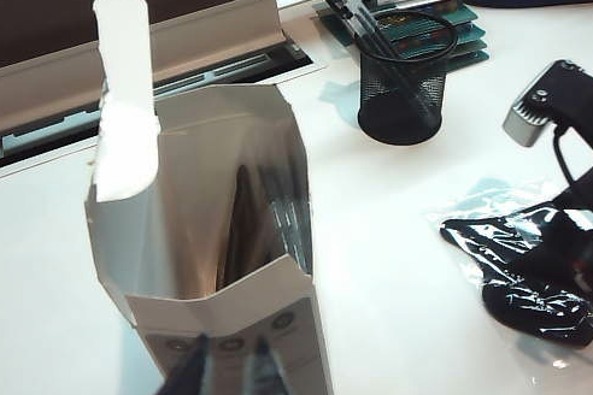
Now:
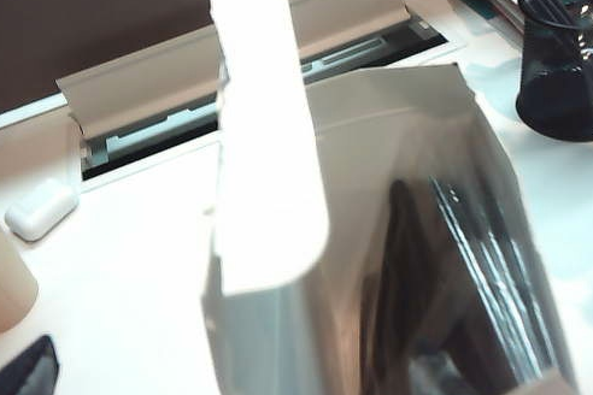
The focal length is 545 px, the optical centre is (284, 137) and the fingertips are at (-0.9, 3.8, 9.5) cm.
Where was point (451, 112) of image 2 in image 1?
[277, 117]
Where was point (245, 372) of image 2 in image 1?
[114, 255]
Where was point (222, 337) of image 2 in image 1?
[97, 226]
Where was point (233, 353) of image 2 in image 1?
[105, 244]
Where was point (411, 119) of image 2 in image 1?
[250, 121]
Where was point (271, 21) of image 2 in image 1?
[138, 56]
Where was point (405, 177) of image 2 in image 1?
[246, 162]
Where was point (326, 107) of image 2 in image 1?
[190, 110]
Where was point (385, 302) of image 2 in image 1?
[230, 250]
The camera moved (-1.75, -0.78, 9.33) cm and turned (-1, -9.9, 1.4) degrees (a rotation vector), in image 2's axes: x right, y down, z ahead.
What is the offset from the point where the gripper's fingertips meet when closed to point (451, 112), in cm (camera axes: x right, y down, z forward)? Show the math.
Match in image 1: (277, 117)
Lens distortion: small
Corrected for the turn = (277, 117) rotated by (1, 9.9, -1.4) degrees = (371, 106)
Shift in x = 371 − 451 = -80 px
Pixels from centre = 371 − 284 = 87 px
Depth = (focal length × move right − pixels from centre × move ahead) ÷ shift = (545 × (-1.75) − 87 × 9.33) ÷ (-80) = (-953.75 − 811.71) ÷ (-80) = -1765.46 ÷ (-80) = 22.1 cm
Right of the camera = (x − centre x) × depth ÷ focal length = (451 − 284) × 22.1 ÷ 545 = 6.8 cm
Down from the camera = (y − centre y) × depth ÷ focal length = (112 − 137) × 22.1 ÷ 545 = -1.0 cm
Offset = (right, down, depth) − fingertips = (6.8, -1.0, 22.1) − (-0.9, 3.8, 9.5) = (7.7, -4.8, 12.6) cm
Between the fingers? no
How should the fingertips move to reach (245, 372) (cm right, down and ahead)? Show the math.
Match in image 1: (114, 255)
Lens distortion: small
Corrected for the turn = (114, 255) rotated by (1, 9.9, -1.4) degrees = (216, 244)
Shift in y = 244 − 372 = -128 px
Pixels from centre = 244 − 137 = 107 px
Depth = (focal length × move down − pixels from centre × move ahead) ÷ shift = (545 × (-0.78) − 107 × 9.33) ÷ (-128) = (-425.1 − 998.31) ÷ (-128) = -1423.41 ÷ (-128) = 11.1 cm
Right of the camera = (x − centre x) × depth ÷ focal length = (245 − 284) × 11.1 ÷ 545 = -0.8 cm
Down from the camera = (y − centre y) × depth ÷ focal length = (372 − 137) × 11.1 ÷ 545 = 4.8 cm
Offset = (right, down, depth) − fingertips = (-0.8, 4.8, 11.1) − (-0.9, 3.8, 9.5) = (0.1, 1.0, 1.6) cm
Between the fingers? maybe
